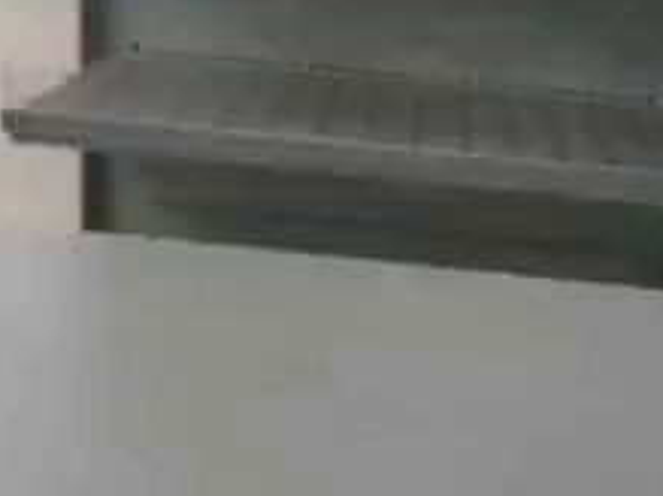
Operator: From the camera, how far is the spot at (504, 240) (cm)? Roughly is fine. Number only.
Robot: 152
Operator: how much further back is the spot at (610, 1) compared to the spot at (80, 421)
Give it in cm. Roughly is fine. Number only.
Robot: 99
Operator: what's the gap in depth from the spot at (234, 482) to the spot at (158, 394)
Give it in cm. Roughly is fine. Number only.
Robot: 7
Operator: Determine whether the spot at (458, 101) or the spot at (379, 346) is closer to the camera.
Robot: spot at (379, 346)
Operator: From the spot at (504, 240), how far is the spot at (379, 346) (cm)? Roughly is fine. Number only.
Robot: 103
